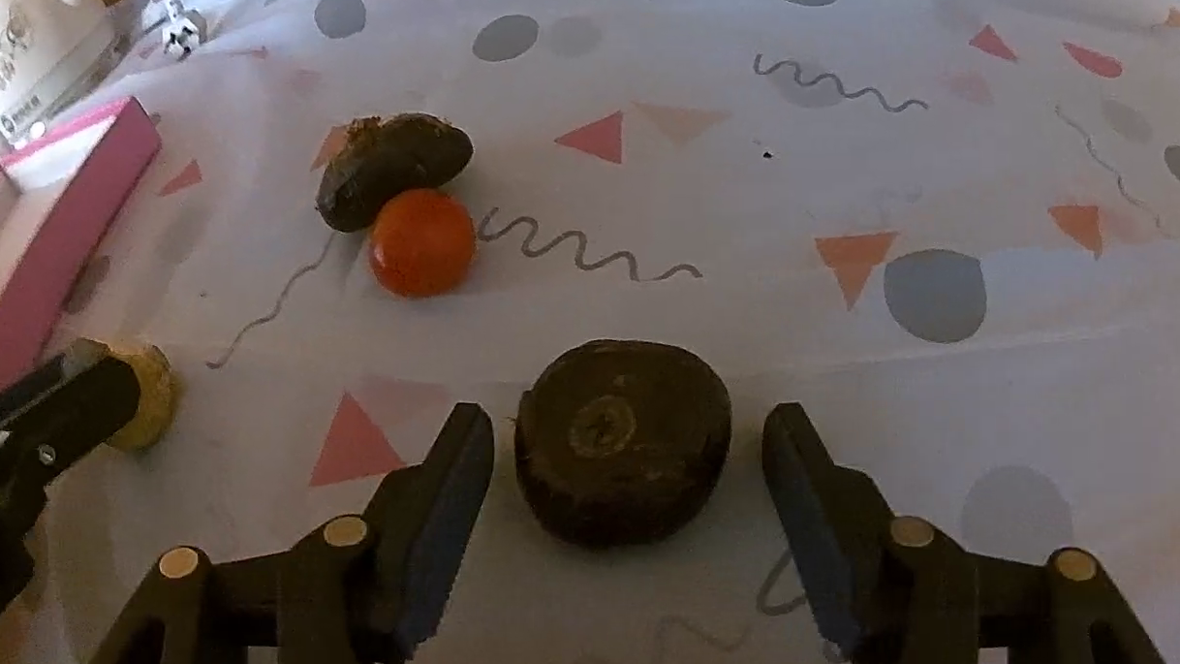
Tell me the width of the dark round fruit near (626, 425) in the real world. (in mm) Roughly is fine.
40
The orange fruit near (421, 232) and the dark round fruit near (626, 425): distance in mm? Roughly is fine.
78
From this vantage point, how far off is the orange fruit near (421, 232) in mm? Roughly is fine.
149
